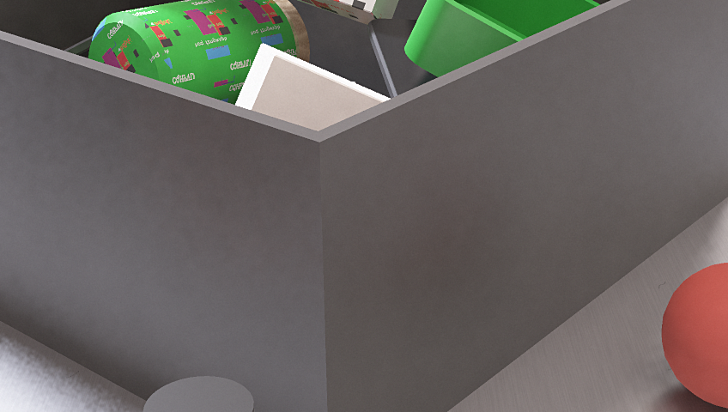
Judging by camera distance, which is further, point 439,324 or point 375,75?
point 375,75

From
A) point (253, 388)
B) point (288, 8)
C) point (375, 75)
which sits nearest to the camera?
point (253, 388)

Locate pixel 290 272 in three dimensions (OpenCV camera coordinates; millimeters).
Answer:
(-30, 27, 499)

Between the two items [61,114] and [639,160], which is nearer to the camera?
[61,114]

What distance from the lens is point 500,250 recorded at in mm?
592

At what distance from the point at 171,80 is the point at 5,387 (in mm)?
261

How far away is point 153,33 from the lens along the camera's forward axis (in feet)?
2.636

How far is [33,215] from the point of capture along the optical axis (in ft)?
2.018

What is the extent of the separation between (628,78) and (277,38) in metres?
0.309

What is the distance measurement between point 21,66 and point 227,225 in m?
0.140

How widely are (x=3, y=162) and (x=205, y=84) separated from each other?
233 millimetres

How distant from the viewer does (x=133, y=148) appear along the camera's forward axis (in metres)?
0.540

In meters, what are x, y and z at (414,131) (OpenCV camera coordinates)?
(0.021, -0.031, 0.508)

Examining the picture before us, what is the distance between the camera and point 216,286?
0.535 meters

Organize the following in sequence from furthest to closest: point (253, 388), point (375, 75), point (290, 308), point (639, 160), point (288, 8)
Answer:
point (375, 75), point (288, 8), point (639, 160), point (253, 388), point (290, 308)

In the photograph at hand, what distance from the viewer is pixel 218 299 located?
538 millimetres

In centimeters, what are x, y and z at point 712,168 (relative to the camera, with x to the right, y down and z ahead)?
(22.0, -2.4, 77.4)

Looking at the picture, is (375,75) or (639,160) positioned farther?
(375,75)

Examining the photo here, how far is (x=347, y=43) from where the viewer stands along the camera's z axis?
97.7 cm

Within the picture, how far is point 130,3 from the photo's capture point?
113.7cm

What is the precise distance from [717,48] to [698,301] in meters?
0.214

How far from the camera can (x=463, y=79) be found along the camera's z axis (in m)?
0.525

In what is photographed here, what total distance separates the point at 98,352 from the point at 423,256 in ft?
0.612
